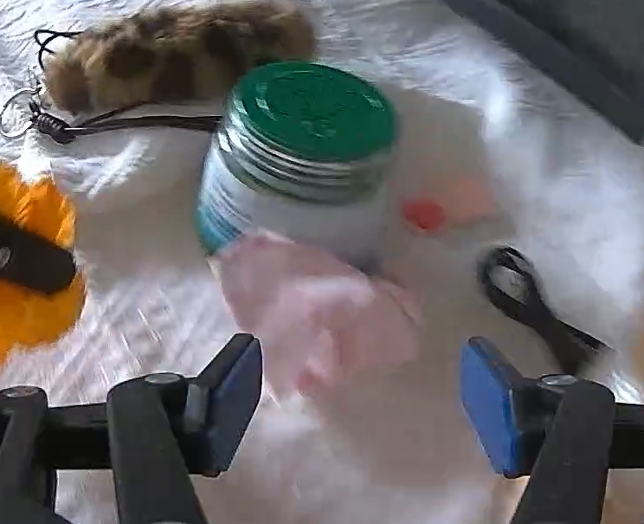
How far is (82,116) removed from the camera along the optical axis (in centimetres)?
29.1

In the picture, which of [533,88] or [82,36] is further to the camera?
[533,88]

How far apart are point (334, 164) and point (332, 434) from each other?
0.311 feet

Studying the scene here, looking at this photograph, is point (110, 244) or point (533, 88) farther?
point (533, 88)

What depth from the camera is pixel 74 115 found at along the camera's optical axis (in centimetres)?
29.4

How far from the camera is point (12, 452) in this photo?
0.235 feet

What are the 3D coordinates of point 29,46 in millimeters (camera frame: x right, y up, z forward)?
(-175, 123, 337)

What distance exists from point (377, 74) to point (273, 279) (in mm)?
177

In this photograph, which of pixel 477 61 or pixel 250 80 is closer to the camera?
pixel 250 80

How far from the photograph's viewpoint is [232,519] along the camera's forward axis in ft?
0.634

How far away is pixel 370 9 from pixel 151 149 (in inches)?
7.93

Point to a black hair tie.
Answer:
(532,297)

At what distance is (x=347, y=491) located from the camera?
0.682ft

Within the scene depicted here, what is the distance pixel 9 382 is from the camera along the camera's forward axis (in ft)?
0.680

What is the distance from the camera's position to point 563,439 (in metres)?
0.076

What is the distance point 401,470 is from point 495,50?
0.890 ft

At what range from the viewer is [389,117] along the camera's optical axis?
0.239 meters

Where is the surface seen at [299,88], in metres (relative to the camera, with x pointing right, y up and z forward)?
(-0.009, 0.067, 0.242)
